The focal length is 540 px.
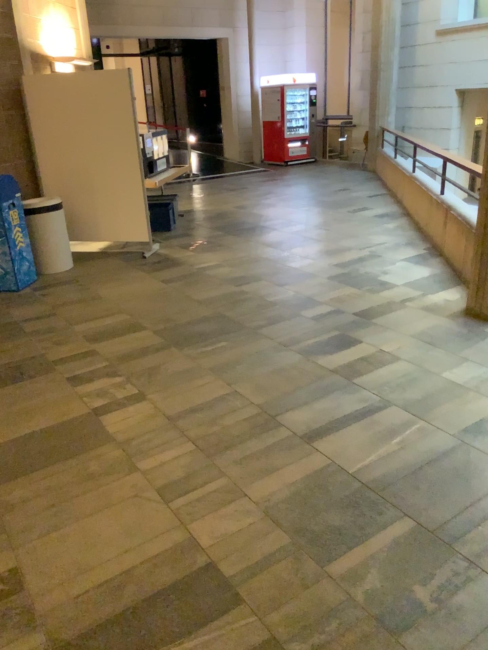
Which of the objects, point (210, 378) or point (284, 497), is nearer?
point (284, 497)

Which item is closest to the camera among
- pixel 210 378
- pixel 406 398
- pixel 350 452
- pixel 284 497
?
pixel 284 497

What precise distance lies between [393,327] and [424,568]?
2.18 meters

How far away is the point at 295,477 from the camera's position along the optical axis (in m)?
2.43

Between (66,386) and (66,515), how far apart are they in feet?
3.92

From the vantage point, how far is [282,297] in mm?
4625

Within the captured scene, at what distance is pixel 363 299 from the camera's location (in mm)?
4449

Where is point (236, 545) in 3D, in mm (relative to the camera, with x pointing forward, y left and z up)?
(2070, 25, -876)

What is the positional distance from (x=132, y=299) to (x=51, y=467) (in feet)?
7.71

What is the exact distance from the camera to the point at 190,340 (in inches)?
153

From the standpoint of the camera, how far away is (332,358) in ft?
11.5

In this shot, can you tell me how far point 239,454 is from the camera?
103 inches

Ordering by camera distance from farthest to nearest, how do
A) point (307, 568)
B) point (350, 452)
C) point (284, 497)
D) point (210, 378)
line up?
point (210, 378) → point (350, 452) → point (284, 497) → point (307, 568)

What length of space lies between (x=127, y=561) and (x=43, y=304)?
10.6 feet

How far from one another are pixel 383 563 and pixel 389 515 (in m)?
0.26

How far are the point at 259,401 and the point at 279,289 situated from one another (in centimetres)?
191

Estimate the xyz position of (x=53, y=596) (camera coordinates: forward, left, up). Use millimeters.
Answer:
(1899, 667, -982)

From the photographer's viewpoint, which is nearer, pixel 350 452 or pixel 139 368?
pixel 350 452

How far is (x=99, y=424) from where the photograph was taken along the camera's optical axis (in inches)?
115

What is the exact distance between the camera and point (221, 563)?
1994mm

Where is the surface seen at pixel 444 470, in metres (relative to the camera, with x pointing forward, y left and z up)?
(2.41, -0.90, -0.68)

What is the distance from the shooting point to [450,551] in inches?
78.5

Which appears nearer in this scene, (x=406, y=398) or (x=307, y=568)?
(x=307, y=568)
